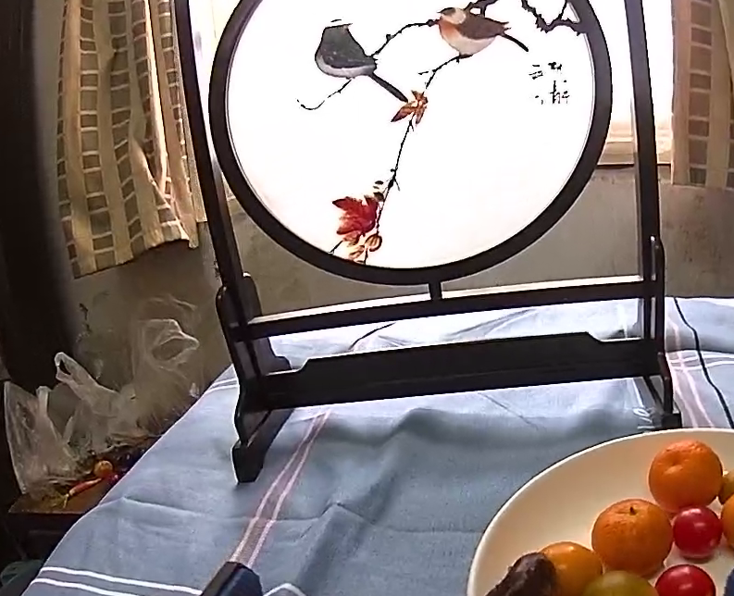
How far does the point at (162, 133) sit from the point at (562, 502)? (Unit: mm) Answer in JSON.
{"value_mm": 1080}

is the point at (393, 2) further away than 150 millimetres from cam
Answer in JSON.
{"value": true}

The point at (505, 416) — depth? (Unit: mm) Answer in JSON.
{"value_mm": 449}

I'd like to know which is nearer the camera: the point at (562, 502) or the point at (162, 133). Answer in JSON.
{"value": "point at (562, 502)"}

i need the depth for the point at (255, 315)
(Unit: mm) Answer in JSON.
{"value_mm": 504}

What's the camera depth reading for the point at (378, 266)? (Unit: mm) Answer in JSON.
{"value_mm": 442}

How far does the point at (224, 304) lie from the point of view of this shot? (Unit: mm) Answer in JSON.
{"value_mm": 463}

